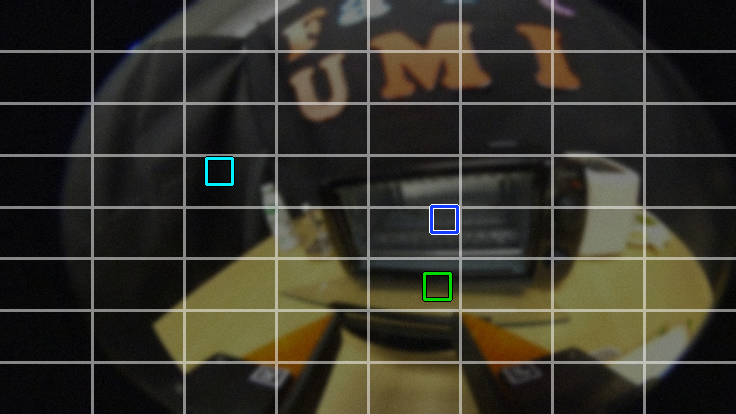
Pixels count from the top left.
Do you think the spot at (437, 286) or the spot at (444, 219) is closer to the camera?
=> the spot at (437, 286)
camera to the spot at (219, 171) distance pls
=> about 83.4 cm
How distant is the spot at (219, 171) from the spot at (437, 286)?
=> about 96.1 cm
